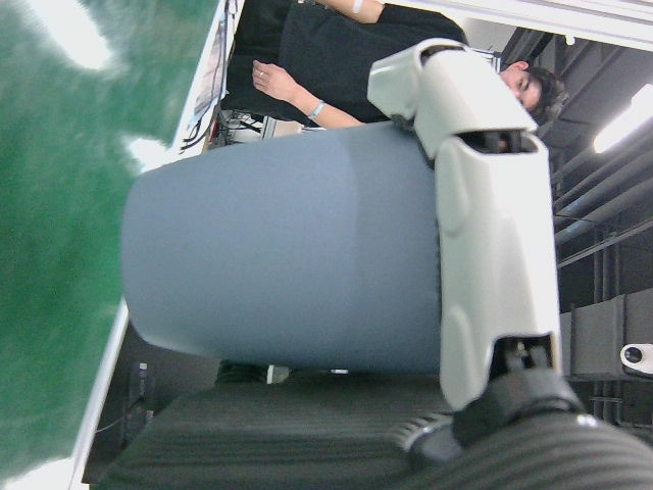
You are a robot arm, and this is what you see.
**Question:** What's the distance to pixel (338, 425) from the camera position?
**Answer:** 9.0 cm

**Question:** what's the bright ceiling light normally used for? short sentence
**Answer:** It's used to light up the room.

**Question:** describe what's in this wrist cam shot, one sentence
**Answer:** A sideways view of a white and black robot hand gripping a smooth blue-grey cup-like object, with a green surface on the left and a person in a black top behind.

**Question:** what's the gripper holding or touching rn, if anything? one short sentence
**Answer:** It's holding a smooth blue-grey cup-like object.

